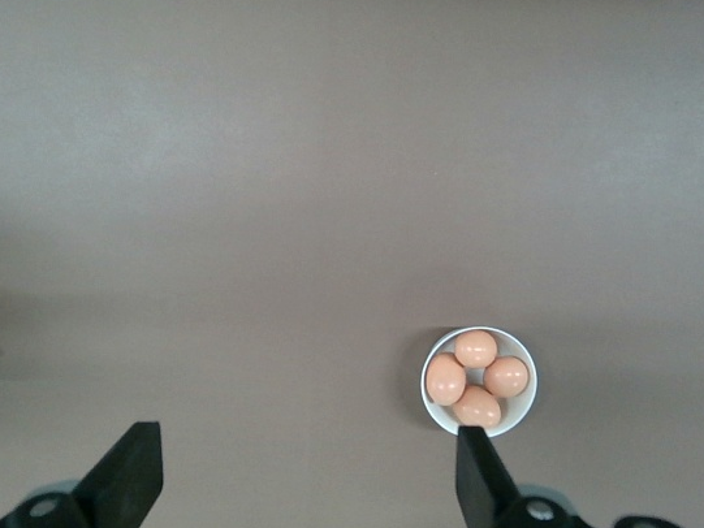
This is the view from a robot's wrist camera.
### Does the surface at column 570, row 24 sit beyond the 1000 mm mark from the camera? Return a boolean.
false

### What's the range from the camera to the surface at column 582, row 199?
544 mm

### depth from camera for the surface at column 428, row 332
562 mm

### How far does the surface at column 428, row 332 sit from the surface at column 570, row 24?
361 mm

